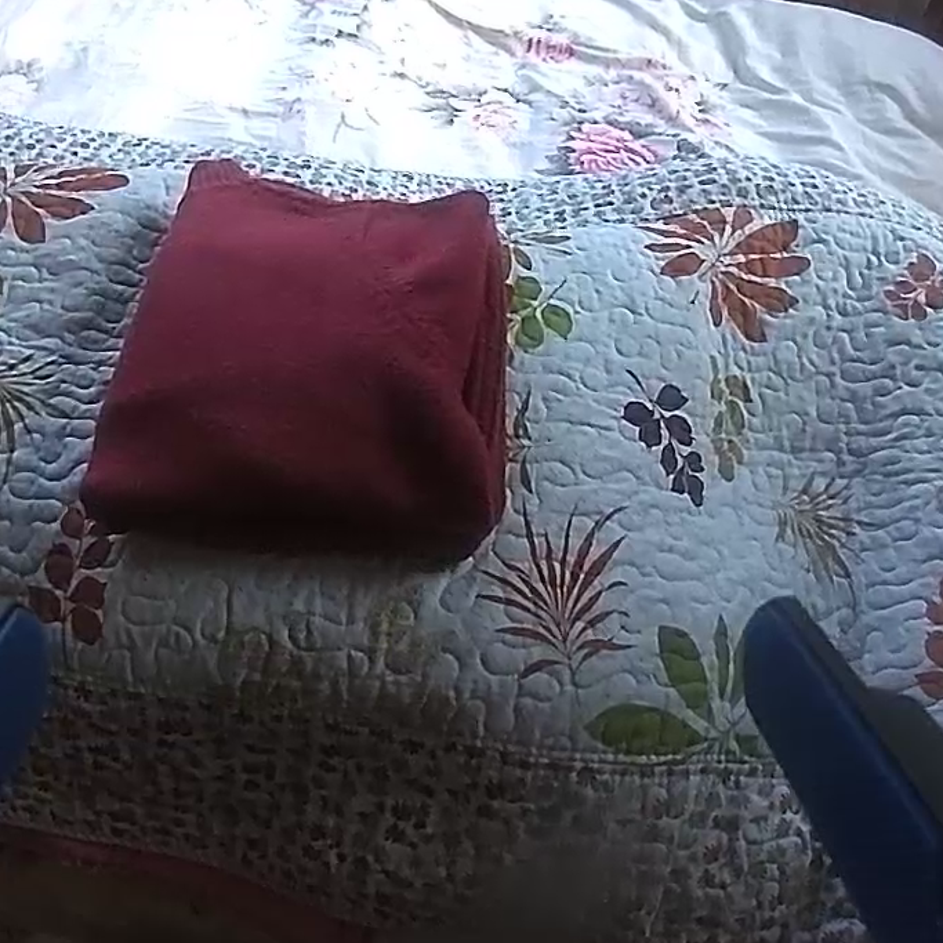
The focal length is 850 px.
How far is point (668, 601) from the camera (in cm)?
47.7
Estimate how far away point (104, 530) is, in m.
0.489
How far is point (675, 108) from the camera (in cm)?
112.3
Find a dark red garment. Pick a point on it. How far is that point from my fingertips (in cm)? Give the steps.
Where the fingertips would meet: at (407, 607), depth ≈ 12.9 cm
Dark red garment: at (309, 381), depth ≈ 46.8 cm
Ahead = object depth − fingertip depth = 46.8 − 12.9 = 33.9 cm
Right of the fingertips ≈ -5.1 cm
Down from the fingertips ≈ -3.2 cm
Distance = √(ahead² + right² + down²) = √(33.9² + (-5.1)² + (-3.2)²) = 34.4 cm
